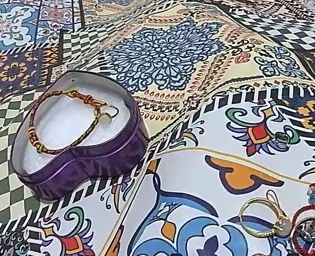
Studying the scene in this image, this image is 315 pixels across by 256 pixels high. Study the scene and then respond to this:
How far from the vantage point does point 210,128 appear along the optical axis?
17.4 cm

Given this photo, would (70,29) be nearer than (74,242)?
No

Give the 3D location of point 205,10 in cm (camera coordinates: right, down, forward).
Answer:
(5.2, -15.1, 34.8)

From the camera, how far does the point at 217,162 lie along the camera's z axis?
0.152 meters

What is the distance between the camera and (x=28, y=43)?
0.427 m

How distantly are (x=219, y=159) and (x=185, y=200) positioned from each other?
0.031 metres

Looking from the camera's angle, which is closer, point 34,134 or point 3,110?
point 34,134

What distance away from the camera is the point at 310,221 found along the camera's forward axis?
4.56 inches

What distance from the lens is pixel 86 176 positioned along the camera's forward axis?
0.202 metres

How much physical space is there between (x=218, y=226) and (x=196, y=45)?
203 millimetres

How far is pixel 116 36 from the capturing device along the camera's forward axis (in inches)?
14.47

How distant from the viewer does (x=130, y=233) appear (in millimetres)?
147

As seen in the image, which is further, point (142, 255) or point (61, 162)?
point (61, 162)

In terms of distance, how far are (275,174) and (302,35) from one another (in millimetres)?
238

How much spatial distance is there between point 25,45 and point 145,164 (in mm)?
349

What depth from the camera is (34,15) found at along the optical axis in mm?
465

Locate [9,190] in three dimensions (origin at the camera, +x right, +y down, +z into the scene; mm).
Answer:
(-127, 44, 218)
